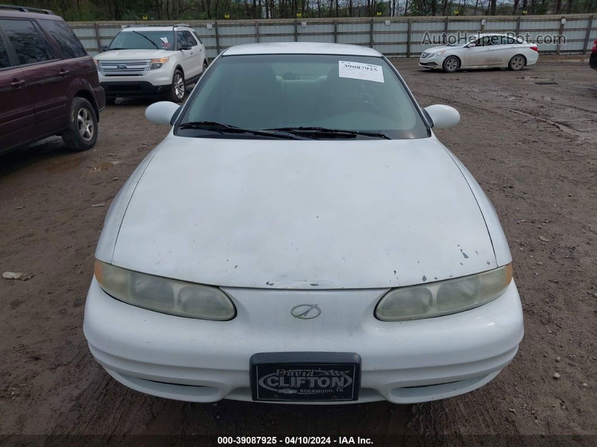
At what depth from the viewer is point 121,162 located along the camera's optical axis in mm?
5781

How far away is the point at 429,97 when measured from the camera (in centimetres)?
1045

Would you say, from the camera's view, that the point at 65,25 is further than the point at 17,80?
Yes

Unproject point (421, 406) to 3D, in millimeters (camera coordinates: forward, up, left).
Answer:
(2055, -860, -576)

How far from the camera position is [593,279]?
9.96ft

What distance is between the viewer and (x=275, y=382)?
153cm

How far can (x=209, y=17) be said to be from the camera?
29.6 meters

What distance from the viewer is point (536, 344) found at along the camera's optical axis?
8.00 ft

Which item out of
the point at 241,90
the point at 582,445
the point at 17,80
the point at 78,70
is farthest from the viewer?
the point at 78,70

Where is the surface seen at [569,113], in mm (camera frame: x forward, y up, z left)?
(8359, 2093, -5167)

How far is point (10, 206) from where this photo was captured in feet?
14.5

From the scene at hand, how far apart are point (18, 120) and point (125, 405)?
4.02 meters

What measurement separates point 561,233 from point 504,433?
2362mm

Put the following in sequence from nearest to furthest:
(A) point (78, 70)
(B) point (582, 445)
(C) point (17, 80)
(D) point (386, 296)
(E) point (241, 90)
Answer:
(D) point (386, 296) → (B) point (582, 445) → (E) point (241, 90) → (C) point (17, 80) → (A) point (78, 70)

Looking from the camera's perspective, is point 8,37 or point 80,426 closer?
point 80,426

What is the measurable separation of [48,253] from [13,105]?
2201 mm

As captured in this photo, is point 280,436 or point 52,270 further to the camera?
point 52,270

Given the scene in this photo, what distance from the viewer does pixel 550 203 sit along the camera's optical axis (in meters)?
4.31

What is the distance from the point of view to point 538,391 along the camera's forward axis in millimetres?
2133

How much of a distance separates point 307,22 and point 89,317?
70.0ft

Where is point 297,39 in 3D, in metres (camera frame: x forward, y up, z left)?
(20.66, 8.70, 0.04)

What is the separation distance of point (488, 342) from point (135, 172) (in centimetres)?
187

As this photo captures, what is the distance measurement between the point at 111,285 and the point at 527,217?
365 centimetres
